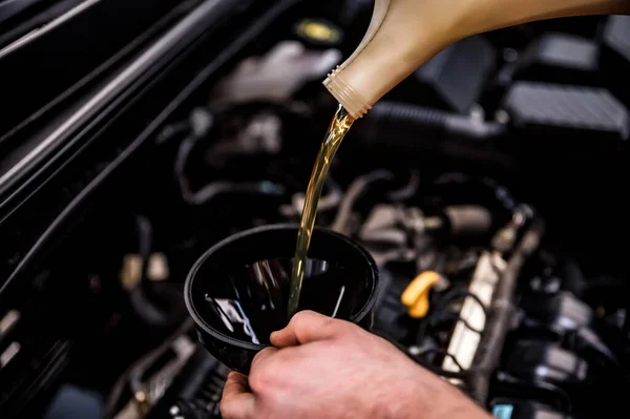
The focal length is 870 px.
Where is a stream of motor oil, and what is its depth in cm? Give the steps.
Location: (313, 200)
Endpoints: (288, 317), (340, 105)
Size in the image = sqrt((340 - 288)^2 + (317 - 105)^2) = 218 px
Real size ≈ 16.2 cm
Depth = focal length * real size / size in the image = 870 * 16.2 / 218 = 64.7 cm
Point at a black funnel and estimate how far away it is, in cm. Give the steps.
Location: (264, 281)
Endpoints: (188, 309), (375, 265)
Size in the image = sqrt((375 - 188)^2 + (309 - 265)^2) = 192 px
Real size ≈ 15.3 cm
Depth = focal length * real size / size in the image = 870 * 15.3 / 192 = 69.3 cm
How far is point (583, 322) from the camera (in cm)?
86.3
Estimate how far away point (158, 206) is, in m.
0.990
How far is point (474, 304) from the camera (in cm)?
85.6
